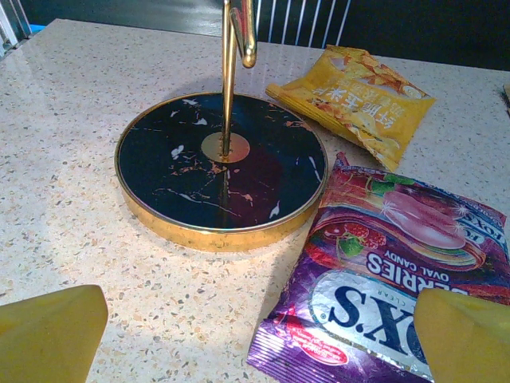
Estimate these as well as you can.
- tool tip to the yellow snack packet along axis: 25 cm
- left or right the yellow snack packet: right
